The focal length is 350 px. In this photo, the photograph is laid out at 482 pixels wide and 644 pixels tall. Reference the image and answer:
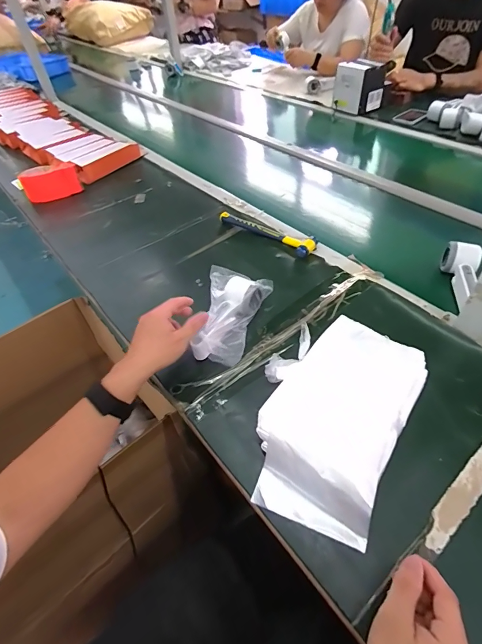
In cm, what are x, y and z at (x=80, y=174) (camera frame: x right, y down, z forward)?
(-46.3, -42.7, 102.0)

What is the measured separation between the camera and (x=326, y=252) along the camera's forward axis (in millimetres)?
727

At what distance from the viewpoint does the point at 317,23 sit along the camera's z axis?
165.4 centimetres

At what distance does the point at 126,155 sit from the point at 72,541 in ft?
3.299

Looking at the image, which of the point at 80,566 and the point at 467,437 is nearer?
the point at 467,437

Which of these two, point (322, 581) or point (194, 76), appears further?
point (194, 76)

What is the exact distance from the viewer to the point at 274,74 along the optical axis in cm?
177.2

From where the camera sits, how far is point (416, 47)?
139.2cm

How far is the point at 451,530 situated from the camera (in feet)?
1.269

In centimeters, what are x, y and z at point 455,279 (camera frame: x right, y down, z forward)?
(39.5, -7.7, 63.6)

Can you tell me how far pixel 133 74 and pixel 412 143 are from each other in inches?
61.81

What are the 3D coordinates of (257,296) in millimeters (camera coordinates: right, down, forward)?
(30, -45, 614)

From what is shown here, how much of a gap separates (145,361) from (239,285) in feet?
0.698

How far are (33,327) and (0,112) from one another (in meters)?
1.115

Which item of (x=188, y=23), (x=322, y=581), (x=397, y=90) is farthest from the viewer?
(x=188, y=23)

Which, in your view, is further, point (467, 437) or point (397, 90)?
point (397, 90)

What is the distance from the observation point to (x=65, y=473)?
0.419m

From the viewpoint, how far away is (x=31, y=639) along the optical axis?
606 mm

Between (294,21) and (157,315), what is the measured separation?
191.0 centimetres

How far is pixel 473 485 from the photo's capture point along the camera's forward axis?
41.4cm

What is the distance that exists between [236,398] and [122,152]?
35.48 inches

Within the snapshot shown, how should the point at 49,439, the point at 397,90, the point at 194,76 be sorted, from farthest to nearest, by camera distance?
1. the point at 194,76
2. the point at 397,90
3. the point at 49,439

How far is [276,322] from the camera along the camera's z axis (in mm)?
615
